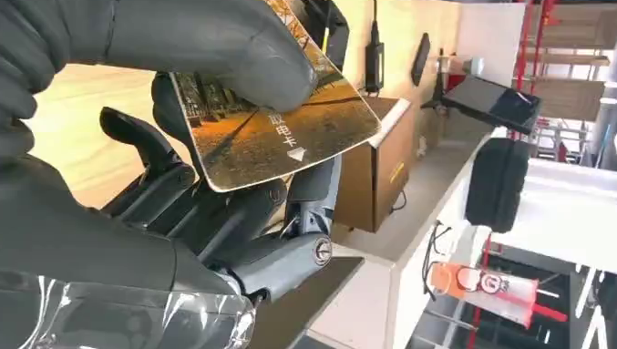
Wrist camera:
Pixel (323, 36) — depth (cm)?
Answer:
Its depth is about 62 cm.
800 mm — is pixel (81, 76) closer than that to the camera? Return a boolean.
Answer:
True
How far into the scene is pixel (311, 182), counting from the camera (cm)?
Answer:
Its depth is about 13 cm.
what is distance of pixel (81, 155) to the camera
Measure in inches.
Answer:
Around 15 in.
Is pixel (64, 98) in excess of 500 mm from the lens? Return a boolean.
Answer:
False
